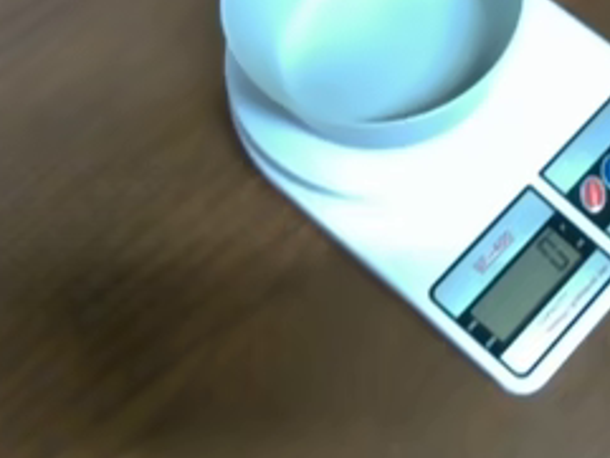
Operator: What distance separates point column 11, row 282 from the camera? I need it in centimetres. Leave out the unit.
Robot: 41.4
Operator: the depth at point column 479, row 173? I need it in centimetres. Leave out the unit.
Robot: 35.9
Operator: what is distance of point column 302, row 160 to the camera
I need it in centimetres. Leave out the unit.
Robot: 36.4
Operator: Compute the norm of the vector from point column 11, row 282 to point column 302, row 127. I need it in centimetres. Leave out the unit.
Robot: 15.6
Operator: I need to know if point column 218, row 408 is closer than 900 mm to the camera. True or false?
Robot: True.
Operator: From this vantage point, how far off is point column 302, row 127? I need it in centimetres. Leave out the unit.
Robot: 36.3
